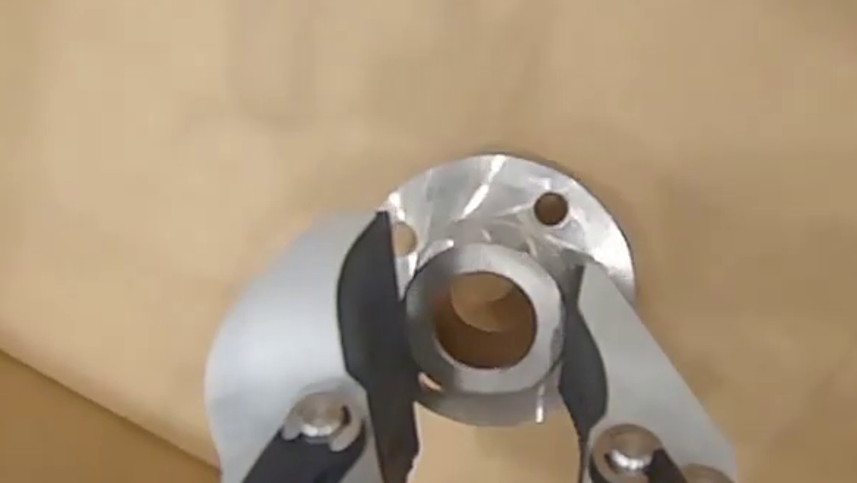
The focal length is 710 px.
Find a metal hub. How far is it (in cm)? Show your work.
Location: (489, 231)
Opposite edges: (493, 155), (543, 416)
Size in pixels = √((543 − 493)² + (416 − 155)²) = 266 px
Real size ≈ 5.4 cm
Distance from the camera = focal length × real size ÷ size in pixels = 710 × 5.4 ÷ 266 = 14.4 cm
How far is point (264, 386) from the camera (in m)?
0.10
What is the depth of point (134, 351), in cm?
18.9
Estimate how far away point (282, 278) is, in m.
0.11
